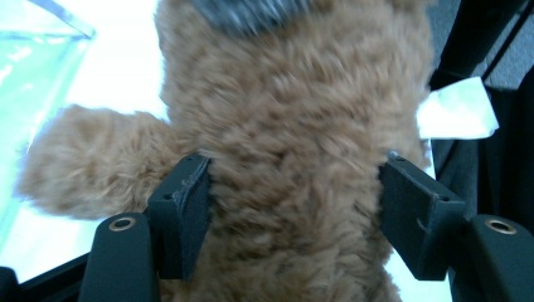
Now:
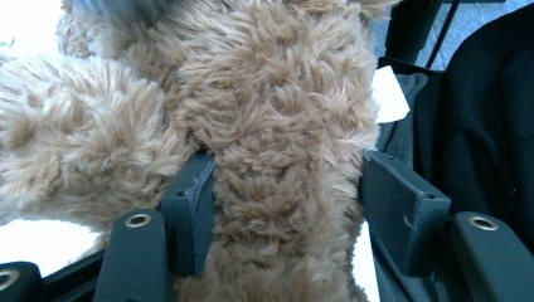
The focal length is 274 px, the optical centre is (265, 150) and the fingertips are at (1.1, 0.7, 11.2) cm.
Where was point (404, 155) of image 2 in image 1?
[467, 176]
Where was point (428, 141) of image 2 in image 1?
[497, 164]
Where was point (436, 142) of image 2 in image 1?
[507, 166]
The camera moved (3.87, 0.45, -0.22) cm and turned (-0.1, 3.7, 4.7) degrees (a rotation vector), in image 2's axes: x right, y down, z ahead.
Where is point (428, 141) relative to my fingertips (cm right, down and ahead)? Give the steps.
In image 1: (497, 164)
Lens distortion: small
Without the rotation = (497, 164) rotated by (0.1, -3.7, -4.7) degrees = (468, 145)
Disparity in x = 468 − 428 = 40 px
Pixels from centre = 468 − 265 = 203 px
Depth = (focal length × move right − pixels from centre × move ahead) / disparity = (274 × 3.87 − 203 × (-0.22)) / 40 = (1060.38 − (-44.66)) / 40 = 1105.04 / 40 = 27.6 cm
Right of the camera = (x − centre x) × depth / focal length = (428 − 265) × 27.6 / 274 = 16.4 cm
Down from the camera = (y − centre y) × depth / focal length = (141 − 150) × 27.6 / 274 = -0.9 cm
Offset = (right, down, depth) − fingertips = (16.4, -0.9, 27.6) − (1.1, 0.7, 11.2) = (15.3, -1.6, 16.4) cm
If I closed now, would that point be between the fingertips? no
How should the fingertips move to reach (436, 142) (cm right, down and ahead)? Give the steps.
In image 1: (507, 166)
Lens distortion: small
Without the rotation = (507, 166) rotated by (0.1, -3.7, -4.7) degrees = (478, 147)
Disparity in x = 478 − 436 = 42 px
Pixels from centre = 478 − 265 = 213 px
Depth = (focal length × move right − pixels from centre × move ahead) / disparity = (274 × 3.87 − 213 × (-0.22)) / 42 = (1060.38 − (-46.86)) / 42 = 1107.24 / 42 = 26.4 cm
Right of the camera = (x − centre x) × depth / focal length = (436 − 265) × 26.4 / 274 = 16.5 cm
Down from the camera = (y − centre y) × depth / focal length = (142 − 150) × 26.4 / 274 = -0.8 cm
Offset = (right, down, depth) − fingertips = (16.5, -0.8, 26.4) − (1.1, 0.7, 11.2) = (15.4, -1.5, 15.2) cm
If I closed now, would that point be between the fingertips? no
